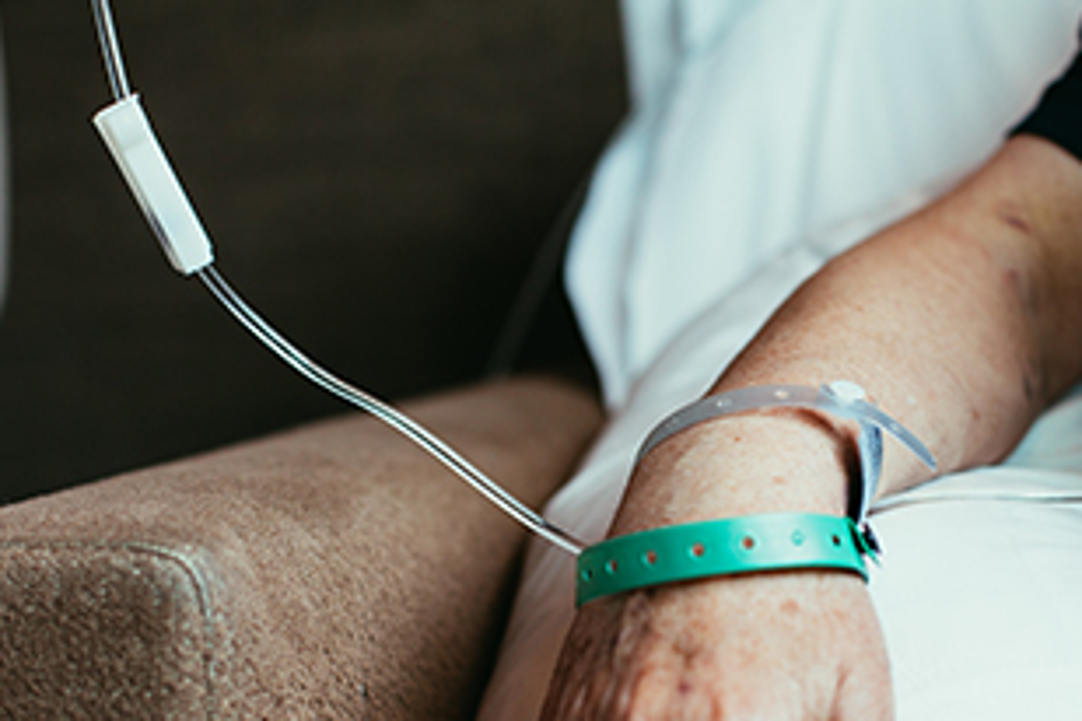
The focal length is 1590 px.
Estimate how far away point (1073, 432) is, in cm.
56.1
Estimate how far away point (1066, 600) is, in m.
0.408
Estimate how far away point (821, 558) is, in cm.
38.3
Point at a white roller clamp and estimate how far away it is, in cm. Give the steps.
Location: (155, 183)
Edge pixels: (113, 103), (197, 271)
Apparent size = sqrt((197 - 113)**2 + (271 - 103)**2) = 188 px
True size ~ 4.9 cm
Depth = focal length * true size / apparent size = 1590 * 4.9 / 188 = 41.4 cm
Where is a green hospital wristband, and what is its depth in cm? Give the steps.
Location: (719, 551)
Edge pixels: (576, 568), (866, 537)
Apparent size = sqrt((866 - 576)**2 + (568 - 537)**2) = 292 px
True size ~ 7.1 cm
Depth = focal length * true size / apparent size = 1590 * 7.1 / 292 = 38.7 cm
